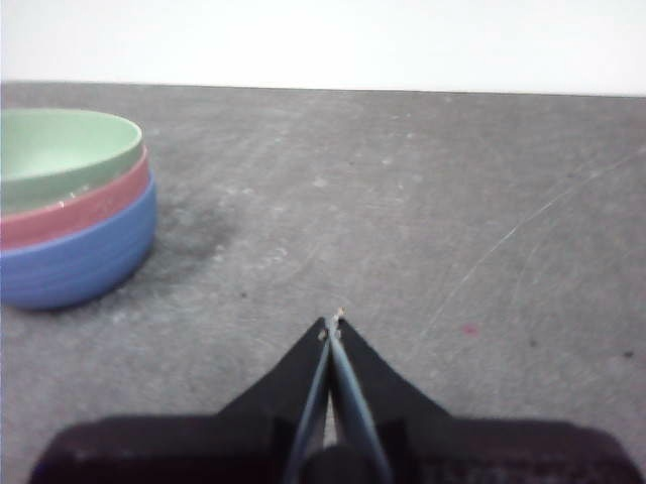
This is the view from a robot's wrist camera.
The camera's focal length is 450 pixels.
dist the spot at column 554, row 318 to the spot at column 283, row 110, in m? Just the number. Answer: 0.511
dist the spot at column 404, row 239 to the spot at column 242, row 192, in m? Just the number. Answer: 0.184
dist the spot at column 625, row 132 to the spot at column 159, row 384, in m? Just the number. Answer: 0.570
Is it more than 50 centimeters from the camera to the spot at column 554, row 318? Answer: no
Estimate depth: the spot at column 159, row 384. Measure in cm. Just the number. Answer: 27.2
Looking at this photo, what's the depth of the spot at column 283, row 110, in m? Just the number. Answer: 0.688
